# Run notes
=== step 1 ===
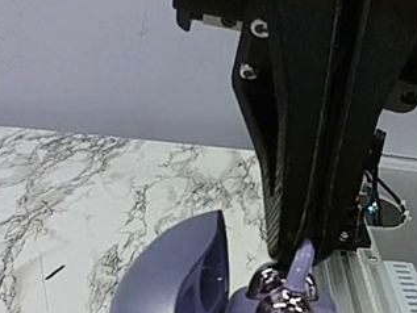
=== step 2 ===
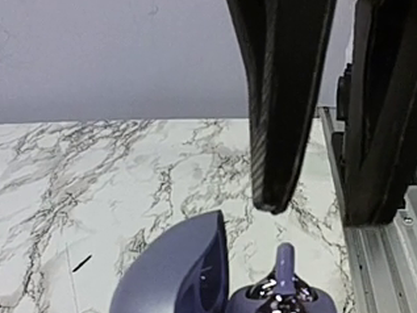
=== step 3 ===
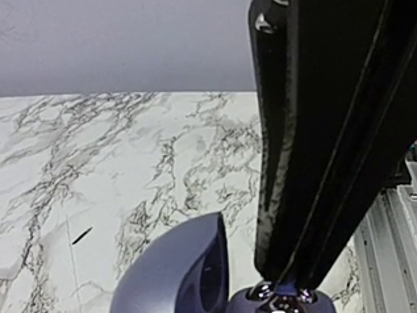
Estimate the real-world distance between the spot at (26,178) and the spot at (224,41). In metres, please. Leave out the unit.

0.387

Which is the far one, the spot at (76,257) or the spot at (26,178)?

spot at (26,178)

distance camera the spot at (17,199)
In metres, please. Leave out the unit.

0.490

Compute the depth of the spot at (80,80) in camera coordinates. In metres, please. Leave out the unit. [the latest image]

0.807

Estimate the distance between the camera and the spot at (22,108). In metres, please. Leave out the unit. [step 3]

0.722

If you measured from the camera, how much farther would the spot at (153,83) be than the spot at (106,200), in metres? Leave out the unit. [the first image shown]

0.204

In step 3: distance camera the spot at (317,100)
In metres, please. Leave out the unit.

0.077

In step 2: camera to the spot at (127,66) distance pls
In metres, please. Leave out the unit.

0.766

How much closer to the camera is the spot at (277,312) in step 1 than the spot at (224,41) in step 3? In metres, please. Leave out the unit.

0.635

